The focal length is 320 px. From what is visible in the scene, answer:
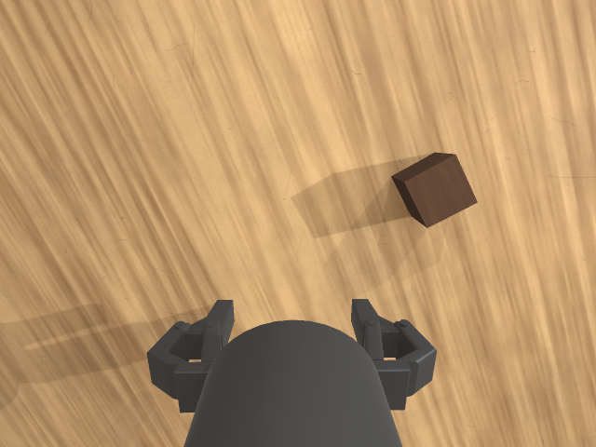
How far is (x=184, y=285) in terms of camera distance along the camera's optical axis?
8.79 inches

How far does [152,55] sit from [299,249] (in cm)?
14.6

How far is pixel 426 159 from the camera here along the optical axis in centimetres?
18.9

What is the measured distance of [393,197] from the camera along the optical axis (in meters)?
0.20

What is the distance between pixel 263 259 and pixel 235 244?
0.02 metres

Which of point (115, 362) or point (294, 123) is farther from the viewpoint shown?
point (115, 362)

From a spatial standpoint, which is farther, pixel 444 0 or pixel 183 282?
pixel 183 282

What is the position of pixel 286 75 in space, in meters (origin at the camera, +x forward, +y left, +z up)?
(0.188, 0.007, 0.086)

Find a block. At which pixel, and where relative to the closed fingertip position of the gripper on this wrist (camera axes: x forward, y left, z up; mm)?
(434, 188), offset (-8, -76, 67)

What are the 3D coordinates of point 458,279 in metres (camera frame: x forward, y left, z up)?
(0.215, -0.107, -0.038)

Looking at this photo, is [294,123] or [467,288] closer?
[294,123]

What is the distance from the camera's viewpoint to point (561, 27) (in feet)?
0.58

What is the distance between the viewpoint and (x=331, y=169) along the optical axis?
0.20 m

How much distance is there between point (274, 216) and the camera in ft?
0.69

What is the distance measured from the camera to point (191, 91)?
0.19m

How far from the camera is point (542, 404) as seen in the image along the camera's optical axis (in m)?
0.24

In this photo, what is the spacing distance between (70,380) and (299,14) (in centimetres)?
30.1

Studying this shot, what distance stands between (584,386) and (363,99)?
25.7 cm
